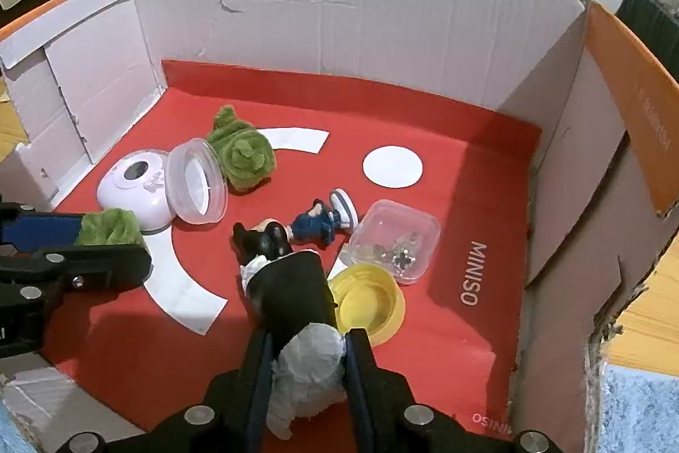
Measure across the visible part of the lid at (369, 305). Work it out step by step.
Actual size ≈ 3.0 cm
Endpoints: (361, 263), (377, 345)
Apparent size = √((377 − 361)² + (345 − 263)²) = 84 px
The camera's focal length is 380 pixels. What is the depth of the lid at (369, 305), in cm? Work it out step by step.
Distance = focal length × actual size ÷ apparent size = 380 × 3.0 ÷ 84 = 13.6 cm
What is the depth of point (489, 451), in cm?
6.6
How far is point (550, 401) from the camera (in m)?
0.096
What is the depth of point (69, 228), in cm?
15.6
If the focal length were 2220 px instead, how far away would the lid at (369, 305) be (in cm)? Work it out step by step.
Distance = focal length × actual size ÷ apparent size = 2220 × 3.0 ÷ 84 = 79.3 cm
